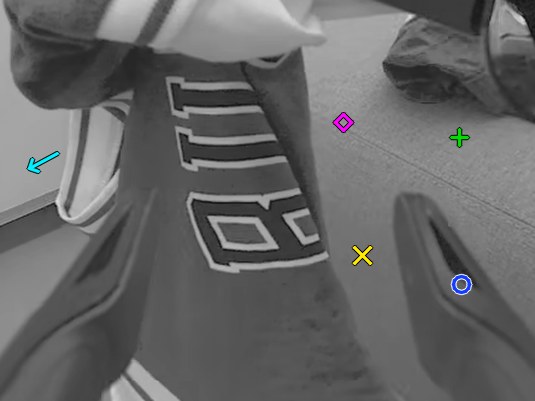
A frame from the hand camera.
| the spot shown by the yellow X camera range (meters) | 0.505 |
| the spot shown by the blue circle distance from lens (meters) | 0.086 |
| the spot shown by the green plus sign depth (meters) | 0.472 |
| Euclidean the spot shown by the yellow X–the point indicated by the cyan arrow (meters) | 0.533 |
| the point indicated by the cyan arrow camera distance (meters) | 0.825 |
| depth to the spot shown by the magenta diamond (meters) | 0.521 |
